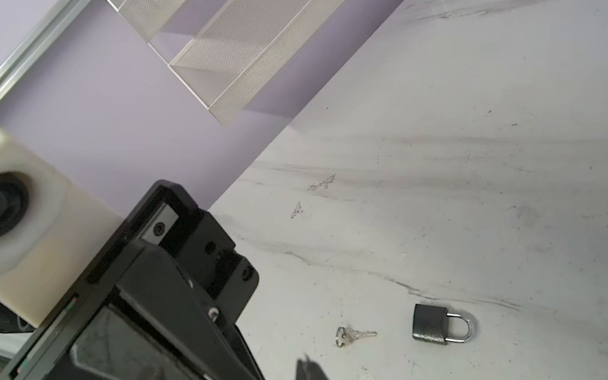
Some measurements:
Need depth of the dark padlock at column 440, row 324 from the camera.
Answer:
39.2 centimetres
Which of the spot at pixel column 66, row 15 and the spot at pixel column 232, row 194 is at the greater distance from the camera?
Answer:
the spot at pixel column 232, row 194
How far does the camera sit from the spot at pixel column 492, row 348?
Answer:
37.5 centimetres
